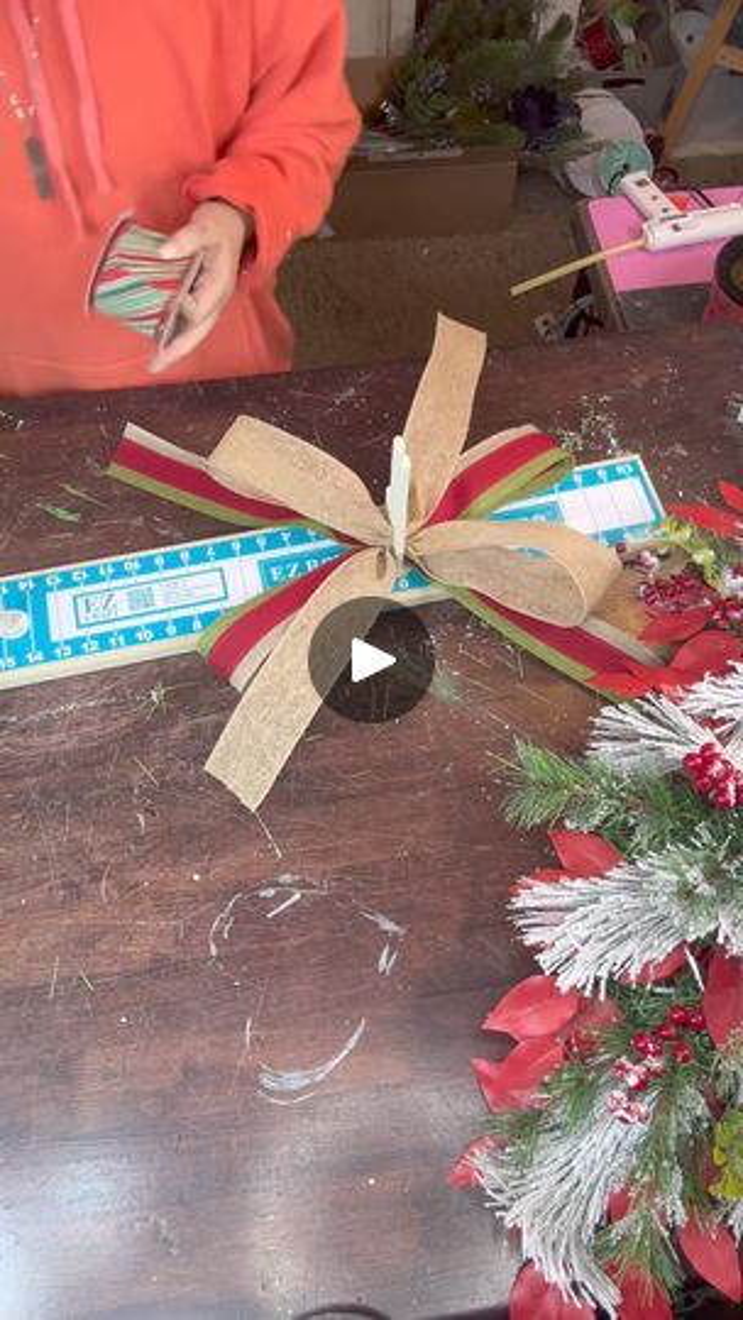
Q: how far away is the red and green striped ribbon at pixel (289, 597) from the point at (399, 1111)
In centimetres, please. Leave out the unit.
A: 47
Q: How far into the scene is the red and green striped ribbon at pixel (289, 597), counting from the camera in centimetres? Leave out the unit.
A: 161
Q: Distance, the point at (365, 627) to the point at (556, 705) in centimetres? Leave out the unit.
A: 19
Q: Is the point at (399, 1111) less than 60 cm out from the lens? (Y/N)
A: N
